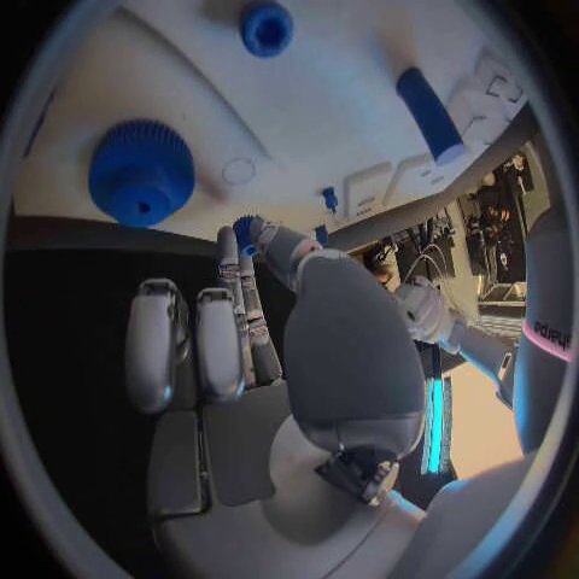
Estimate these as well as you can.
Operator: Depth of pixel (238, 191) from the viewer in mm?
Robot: about 121 millimetres
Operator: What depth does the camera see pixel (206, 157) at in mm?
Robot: about 79 millimetres
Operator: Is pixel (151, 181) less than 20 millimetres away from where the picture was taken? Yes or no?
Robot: no
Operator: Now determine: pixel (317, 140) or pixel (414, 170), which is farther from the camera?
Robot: pixel (414, 170)
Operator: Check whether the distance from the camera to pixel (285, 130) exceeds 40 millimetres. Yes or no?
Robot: yes
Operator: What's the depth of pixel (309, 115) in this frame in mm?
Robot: about 69 millimetres
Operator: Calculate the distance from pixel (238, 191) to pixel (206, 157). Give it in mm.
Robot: about 43 millimetres
